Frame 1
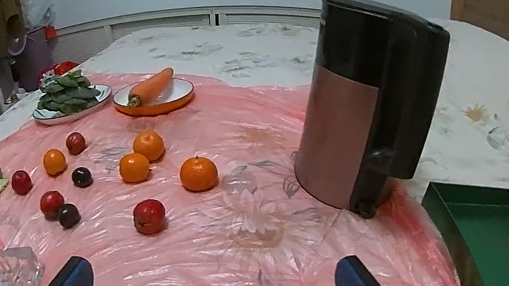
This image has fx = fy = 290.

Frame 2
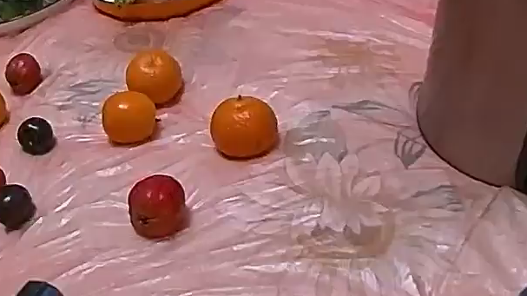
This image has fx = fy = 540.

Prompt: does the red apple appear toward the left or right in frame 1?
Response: left

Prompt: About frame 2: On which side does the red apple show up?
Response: left

